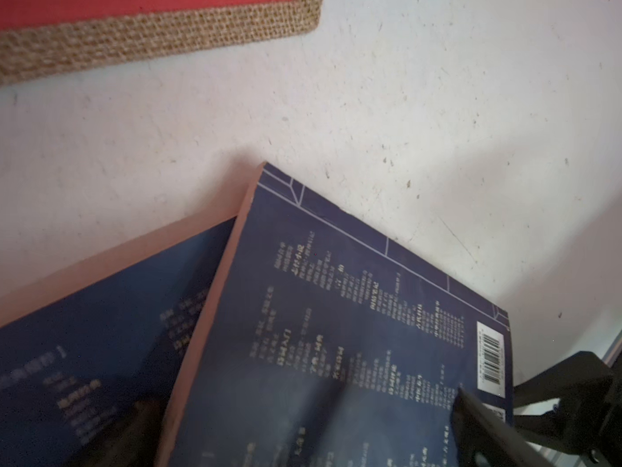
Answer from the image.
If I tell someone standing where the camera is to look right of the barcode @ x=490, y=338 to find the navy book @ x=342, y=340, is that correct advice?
No
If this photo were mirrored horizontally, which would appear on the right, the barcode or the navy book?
The navy book
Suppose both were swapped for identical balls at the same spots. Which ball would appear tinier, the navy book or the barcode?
The barcode
